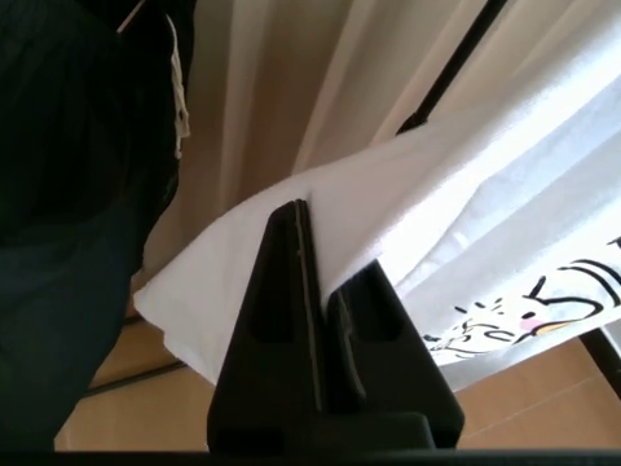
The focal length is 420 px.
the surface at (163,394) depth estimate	43.8 in
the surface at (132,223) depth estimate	17.3 in
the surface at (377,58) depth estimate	31.8 in
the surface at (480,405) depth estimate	52.8 in
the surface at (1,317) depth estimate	12.3 in
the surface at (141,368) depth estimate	44.2 in
